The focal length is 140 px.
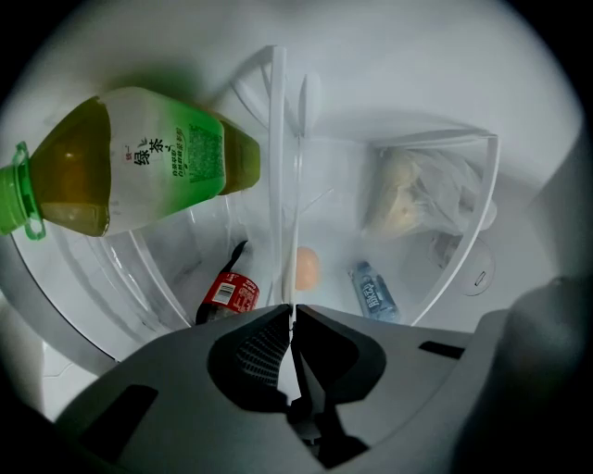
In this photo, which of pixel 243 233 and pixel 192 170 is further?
pixel 243 233

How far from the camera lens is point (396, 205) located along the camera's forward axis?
0.244 m

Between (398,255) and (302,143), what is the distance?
467 mm

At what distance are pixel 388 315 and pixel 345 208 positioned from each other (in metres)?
0.288

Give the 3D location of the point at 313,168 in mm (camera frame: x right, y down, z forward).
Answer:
(49, -169, 322)

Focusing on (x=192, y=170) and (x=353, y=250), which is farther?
(x=353, y=250)

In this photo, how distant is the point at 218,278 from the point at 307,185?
305mm

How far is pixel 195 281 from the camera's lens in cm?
36.6

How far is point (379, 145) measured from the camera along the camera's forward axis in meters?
0.255

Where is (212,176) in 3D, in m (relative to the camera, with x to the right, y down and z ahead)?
(-0.068, -0.051, 0.101)

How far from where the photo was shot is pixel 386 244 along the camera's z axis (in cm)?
40.3

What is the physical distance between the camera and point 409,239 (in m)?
0.384

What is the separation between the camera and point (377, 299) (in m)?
0.291

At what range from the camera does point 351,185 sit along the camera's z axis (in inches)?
13.10

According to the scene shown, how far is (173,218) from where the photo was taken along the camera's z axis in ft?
1.025

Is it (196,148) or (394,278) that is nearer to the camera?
(196,148)

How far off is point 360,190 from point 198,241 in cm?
50.8
